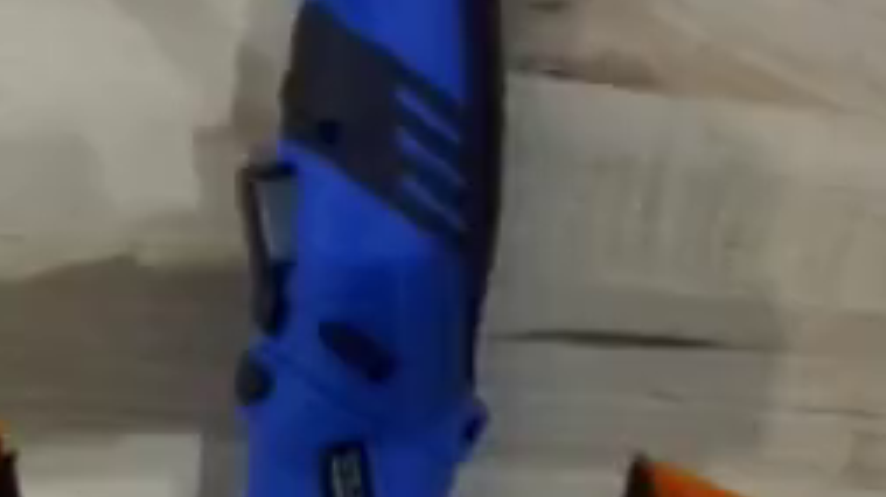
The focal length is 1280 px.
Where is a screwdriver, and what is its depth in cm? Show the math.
Location: (358, 414)
Edges: (243, 368), (474, 376)
Apparent size = √((474 − 243)² + (376 − 368)²) = 231 px
True size ≈ 5.0 cm
Distance = focal length × true size / apparent size = 1280 × 5.0 / 231 = 27.7 cm
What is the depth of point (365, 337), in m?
0.269
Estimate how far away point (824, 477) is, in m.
0.337
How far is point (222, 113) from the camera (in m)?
0.289
